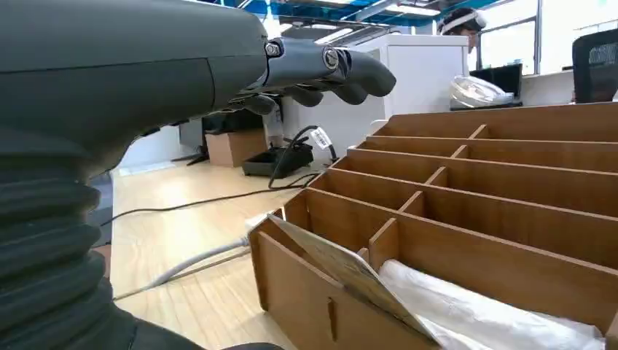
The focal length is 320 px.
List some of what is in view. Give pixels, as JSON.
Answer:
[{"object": "clear plastic sleeve", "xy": [481, 307]}]

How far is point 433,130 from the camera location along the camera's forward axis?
23.1cm
